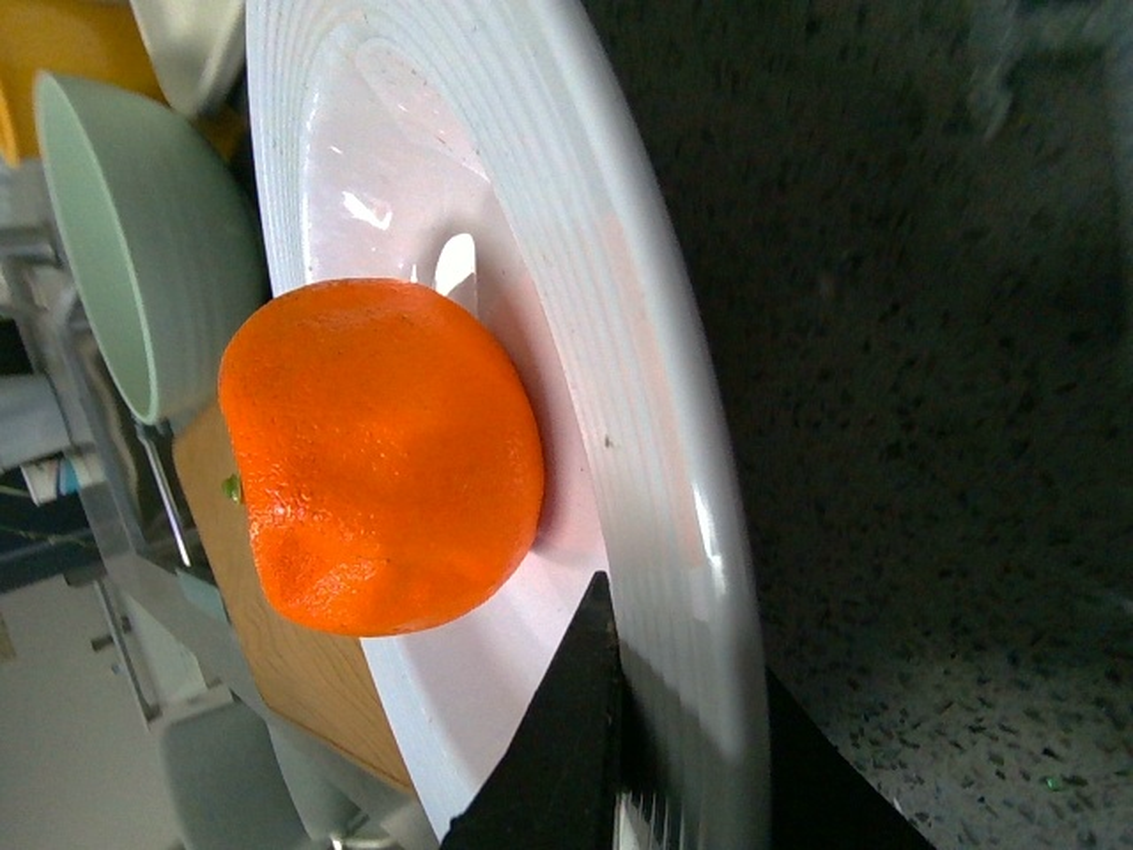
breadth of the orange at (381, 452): 2.2 inches
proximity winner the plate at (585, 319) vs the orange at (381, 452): the plate
